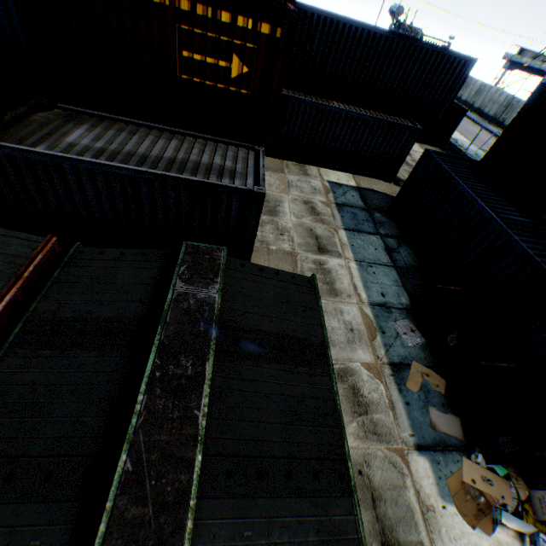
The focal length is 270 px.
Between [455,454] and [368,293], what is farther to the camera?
[368,293]

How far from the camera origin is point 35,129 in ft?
20.6

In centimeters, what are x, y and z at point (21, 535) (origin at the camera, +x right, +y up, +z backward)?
(-158, -165, -171)

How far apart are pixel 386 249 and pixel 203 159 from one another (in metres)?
7.97

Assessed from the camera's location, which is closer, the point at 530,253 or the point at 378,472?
the point at 378,472

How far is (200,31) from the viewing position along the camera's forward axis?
6.21 m

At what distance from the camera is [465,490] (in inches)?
228

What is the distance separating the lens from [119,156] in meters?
6.25

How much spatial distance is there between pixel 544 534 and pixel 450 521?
211 centimetres

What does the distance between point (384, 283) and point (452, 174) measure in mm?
4875

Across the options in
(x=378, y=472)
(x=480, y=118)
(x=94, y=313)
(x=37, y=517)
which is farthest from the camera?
(x=480, y=118)

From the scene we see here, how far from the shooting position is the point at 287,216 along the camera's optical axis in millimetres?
11305

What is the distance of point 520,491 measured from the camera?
6000mm

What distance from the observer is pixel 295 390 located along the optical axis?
2770 mm

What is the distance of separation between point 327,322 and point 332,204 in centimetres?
677

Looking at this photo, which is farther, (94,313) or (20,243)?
(20,243)

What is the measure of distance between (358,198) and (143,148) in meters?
10.3

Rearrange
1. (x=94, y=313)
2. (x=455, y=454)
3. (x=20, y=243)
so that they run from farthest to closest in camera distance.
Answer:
(x=455, y=454), (x=20, y=243), (x=94, y=313)

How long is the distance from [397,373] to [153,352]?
22.7ft

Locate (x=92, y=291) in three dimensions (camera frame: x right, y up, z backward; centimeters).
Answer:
(-200, -20, -302)

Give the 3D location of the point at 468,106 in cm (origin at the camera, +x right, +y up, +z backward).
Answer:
(2943, 2507, -4103)

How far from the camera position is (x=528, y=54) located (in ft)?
147

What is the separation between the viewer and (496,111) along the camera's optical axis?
36.5 m
